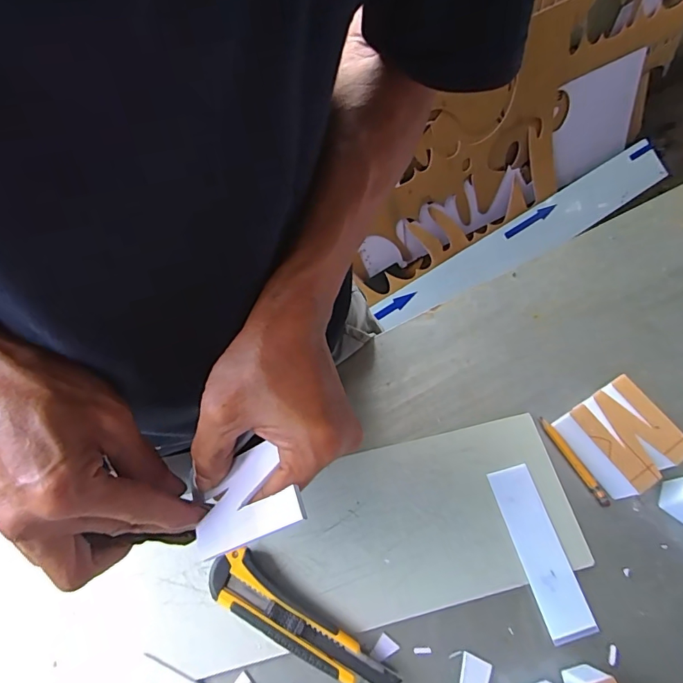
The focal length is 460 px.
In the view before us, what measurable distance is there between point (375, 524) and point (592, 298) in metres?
0.345

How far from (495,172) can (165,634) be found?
1.424 metres

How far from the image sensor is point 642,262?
538 millimetres

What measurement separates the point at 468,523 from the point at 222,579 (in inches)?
8.35

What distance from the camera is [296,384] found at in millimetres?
240

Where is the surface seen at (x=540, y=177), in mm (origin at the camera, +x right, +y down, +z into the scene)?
(633, -520, 1452)

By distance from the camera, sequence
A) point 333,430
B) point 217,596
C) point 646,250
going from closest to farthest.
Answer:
point 333,430
point 217,596
point 646,250

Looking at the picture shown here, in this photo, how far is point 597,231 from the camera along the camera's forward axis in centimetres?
55.0

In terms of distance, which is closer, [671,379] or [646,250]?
[671,379]

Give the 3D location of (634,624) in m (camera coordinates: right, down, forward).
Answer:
(0.241, 0.232, 0.375)

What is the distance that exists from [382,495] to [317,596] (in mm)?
97

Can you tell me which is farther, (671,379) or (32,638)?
(671,379)

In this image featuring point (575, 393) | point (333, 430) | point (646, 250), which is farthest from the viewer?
point (646, 250)

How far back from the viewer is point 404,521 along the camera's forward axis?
40.1 cm

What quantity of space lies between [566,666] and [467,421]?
20.3cm

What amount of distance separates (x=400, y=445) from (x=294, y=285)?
0.741 feet

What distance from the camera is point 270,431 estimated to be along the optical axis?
241mm

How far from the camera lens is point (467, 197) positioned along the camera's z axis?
139.0cm

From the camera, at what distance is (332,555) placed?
1.289ft

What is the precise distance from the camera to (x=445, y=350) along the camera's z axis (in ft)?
1.578

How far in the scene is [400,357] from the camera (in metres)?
0.475

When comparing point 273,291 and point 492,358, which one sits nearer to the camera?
point 273,291

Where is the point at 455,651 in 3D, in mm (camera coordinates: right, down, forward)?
(91, 248, 366)
